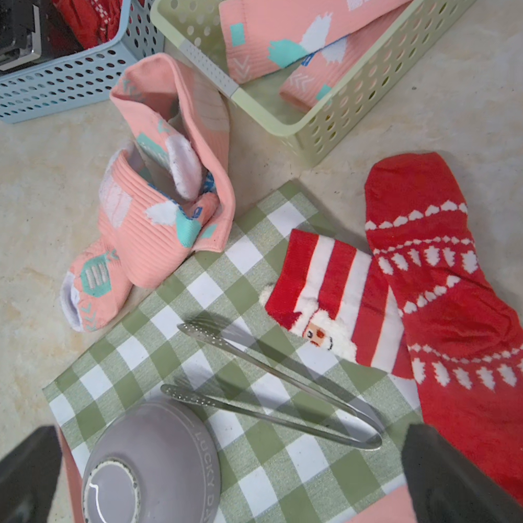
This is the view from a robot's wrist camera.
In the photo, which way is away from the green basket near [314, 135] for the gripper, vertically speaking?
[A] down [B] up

[A] down

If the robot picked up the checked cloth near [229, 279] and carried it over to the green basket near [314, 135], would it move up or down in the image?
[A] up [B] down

[A] up

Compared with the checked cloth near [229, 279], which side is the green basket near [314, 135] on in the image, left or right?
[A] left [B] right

[B] right

